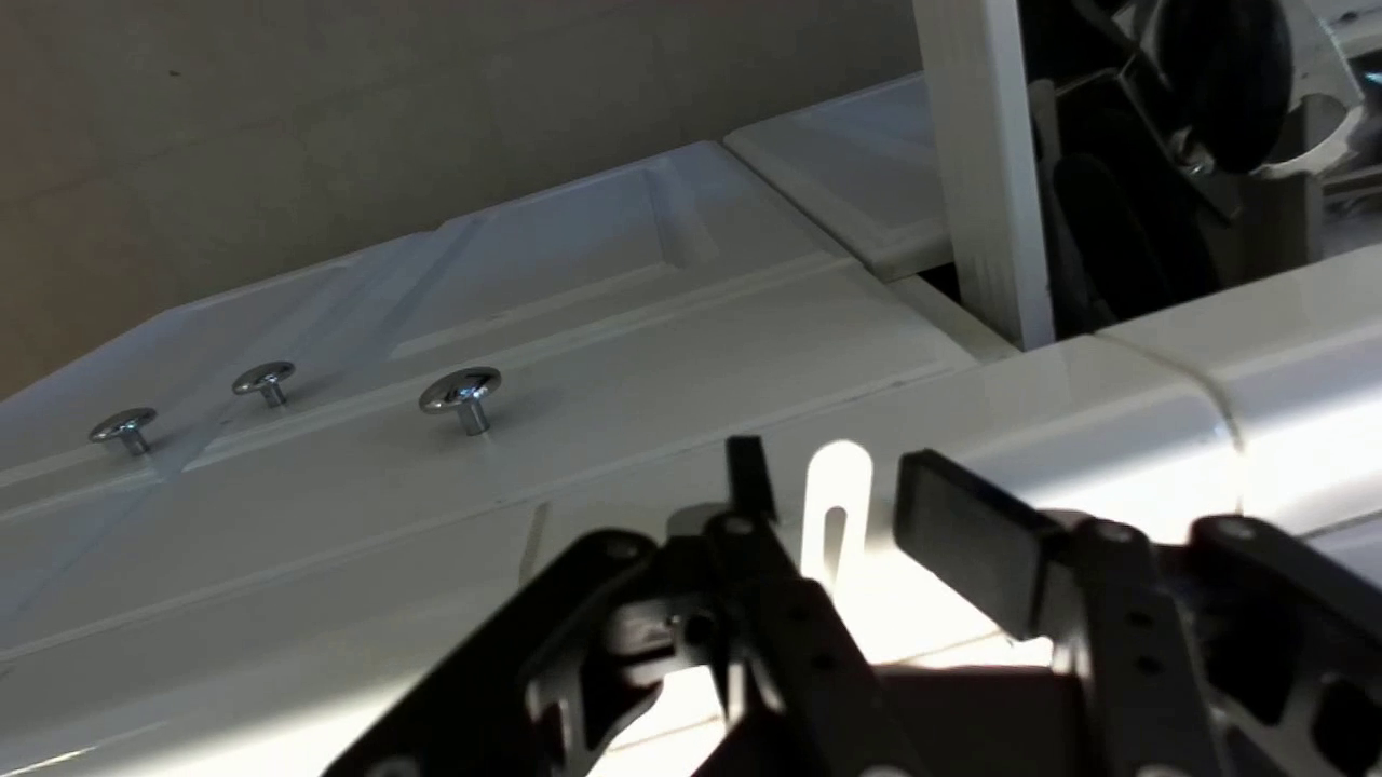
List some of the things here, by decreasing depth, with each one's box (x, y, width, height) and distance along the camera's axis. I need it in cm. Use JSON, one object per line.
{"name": "white cabinet door", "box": [724, 73, 228, 208], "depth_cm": 52.7}
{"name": "silver cabinet knob", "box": [232, 362, 64, 45], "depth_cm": 40.5}
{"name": "silver cabinet knob", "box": [89, 407, 68, 49], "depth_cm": 40.5}
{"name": "white cabinet door", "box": [0, 145, 975, 511], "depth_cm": 36.9}
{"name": "white cabinet drawer", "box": [5, 262, 968, 384], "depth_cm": 29.2}
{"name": "silver cabinet knob", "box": [419, 367, 82, 69], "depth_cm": 28.5}

